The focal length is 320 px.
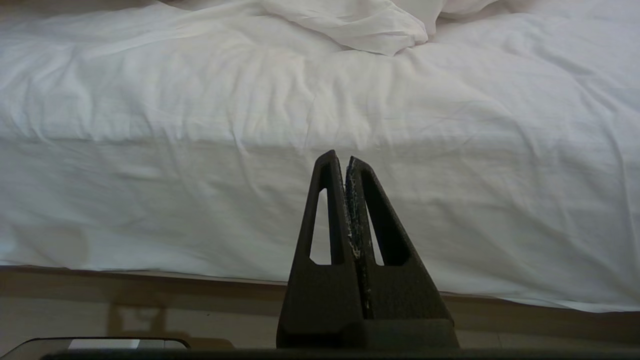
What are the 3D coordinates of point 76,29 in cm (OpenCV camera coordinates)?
(-32.8, -20.1, 42.6)

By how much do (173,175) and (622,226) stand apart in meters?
0.463

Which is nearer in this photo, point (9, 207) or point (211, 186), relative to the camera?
point (211, 186)

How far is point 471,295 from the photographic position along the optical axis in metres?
0.408

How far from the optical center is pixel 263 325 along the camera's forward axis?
0.705 meters

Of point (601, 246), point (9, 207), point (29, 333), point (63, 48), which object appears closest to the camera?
point (601, 246)

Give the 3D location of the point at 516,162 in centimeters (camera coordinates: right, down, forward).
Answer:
(18.3, -1.7, 30.4)

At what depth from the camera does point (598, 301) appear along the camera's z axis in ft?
1.245

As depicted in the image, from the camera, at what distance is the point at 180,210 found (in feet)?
1.262

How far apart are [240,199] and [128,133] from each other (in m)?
0.137

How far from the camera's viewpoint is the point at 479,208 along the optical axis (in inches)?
12.93

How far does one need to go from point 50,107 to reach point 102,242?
0.608 ft

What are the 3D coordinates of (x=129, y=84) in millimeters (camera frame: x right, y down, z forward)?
(-211, -105, 350)

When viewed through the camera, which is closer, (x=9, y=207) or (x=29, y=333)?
(x=9, y=207)

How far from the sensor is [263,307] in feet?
2.405

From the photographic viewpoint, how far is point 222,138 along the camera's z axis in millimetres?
329

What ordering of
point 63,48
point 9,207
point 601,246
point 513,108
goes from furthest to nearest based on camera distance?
point 9,207, point 63,48, point 601,246, point 513,108

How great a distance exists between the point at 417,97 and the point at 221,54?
0.231m

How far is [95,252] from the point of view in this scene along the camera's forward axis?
44.3 cm

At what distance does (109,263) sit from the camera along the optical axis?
0.445 m

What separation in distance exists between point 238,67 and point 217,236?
20.3cm

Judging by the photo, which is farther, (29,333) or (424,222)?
(29,333)

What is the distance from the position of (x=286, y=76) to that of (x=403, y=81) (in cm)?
12.5
